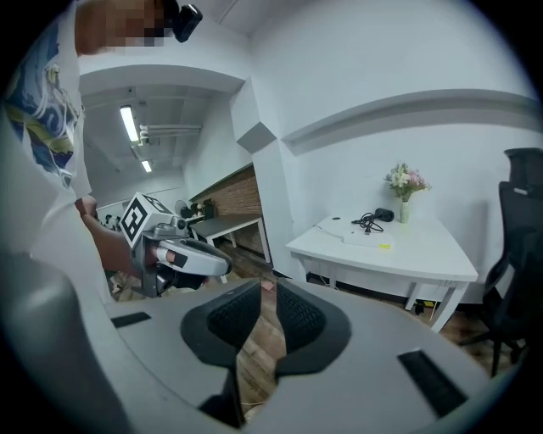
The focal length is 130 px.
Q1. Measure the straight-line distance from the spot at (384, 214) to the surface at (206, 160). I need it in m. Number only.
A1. 3.26

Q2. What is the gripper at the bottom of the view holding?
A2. It doesn't appear to be holding anything.

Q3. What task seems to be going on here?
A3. Unclear, perhaps demonstrating with hand-held grippers

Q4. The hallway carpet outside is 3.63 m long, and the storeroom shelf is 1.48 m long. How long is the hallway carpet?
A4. 3.63 m

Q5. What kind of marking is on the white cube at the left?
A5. A black and white square code pattern

